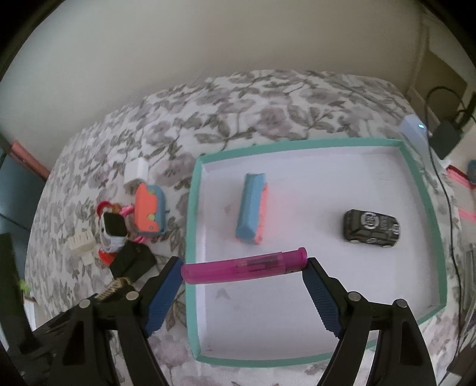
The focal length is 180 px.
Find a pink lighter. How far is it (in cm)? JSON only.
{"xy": [244, 266], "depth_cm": 10.6}
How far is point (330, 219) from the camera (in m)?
0.18
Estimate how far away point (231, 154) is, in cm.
21.5
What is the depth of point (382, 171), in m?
0.19
